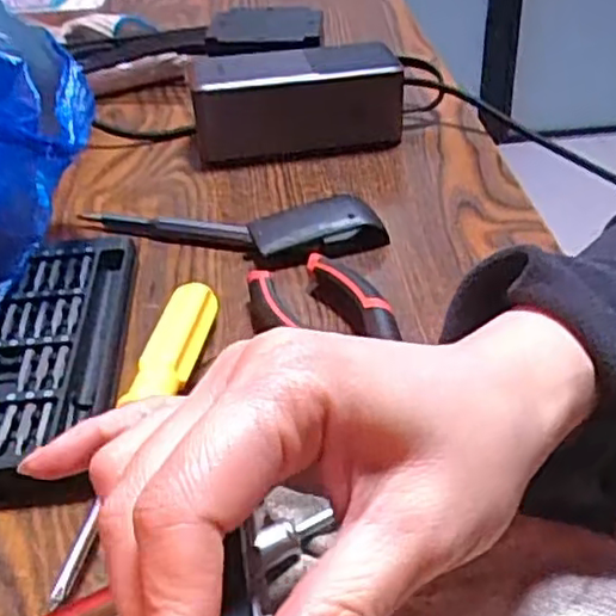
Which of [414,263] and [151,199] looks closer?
[414,263]

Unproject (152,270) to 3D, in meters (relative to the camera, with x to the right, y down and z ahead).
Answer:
(-0.077, -0.018, 0.395)

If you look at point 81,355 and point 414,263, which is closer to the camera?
point 81,355

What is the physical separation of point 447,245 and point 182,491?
11.30 inches

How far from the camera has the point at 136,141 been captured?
0.506 metres

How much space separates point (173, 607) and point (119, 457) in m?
0.045

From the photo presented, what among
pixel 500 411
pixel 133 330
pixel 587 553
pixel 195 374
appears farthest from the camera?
pixel 133 330

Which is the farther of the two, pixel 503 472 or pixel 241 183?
pixel 241 183

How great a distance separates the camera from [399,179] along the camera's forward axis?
1.498ft

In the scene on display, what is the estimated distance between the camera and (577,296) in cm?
22.1

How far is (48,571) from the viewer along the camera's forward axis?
0.843 ft

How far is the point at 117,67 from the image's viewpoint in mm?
558

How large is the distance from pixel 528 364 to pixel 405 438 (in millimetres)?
55

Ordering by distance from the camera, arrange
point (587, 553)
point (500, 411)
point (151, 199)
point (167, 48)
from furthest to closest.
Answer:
point (167, 48) > point (151, 199) > point (587, 553) > point (500, 411)

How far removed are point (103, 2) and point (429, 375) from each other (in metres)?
0.725

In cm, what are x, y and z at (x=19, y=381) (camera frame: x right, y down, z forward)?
(-11.5, 3.0, 31.9)

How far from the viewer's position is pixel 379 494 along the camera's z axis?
0.163 m

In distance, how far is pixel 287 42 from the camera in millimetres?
511

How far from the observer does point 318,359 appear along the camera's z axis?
0.160 meters

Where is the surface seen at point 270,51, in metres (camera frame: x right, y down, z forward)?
(-0.022, -0.157, 0.492)

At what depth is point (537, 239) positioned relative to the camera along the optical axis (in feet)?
1.335

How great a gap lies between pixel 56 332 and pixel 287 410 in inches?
8.46

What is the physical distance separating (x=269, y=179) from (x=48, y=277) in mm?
149
